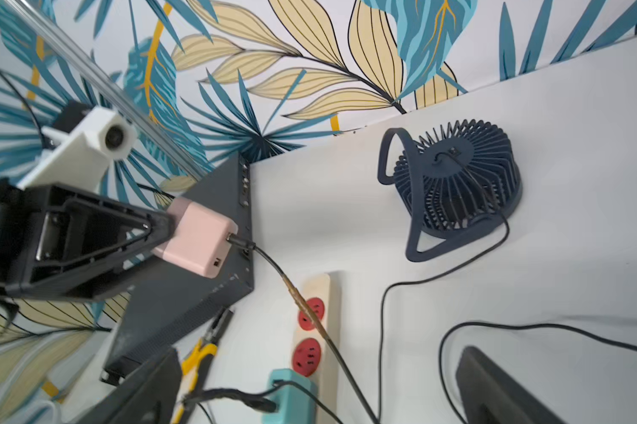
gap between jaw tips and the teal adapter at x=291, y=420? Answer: 185 mm from the fingertips.
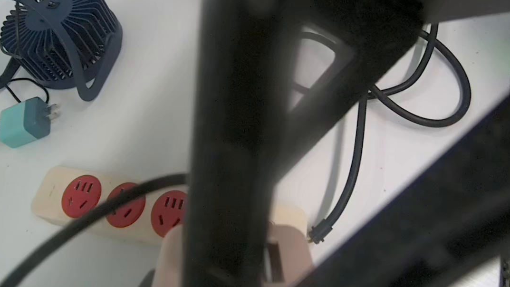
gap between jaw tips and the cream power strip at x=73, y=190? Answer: 250 mm from the fingertips.
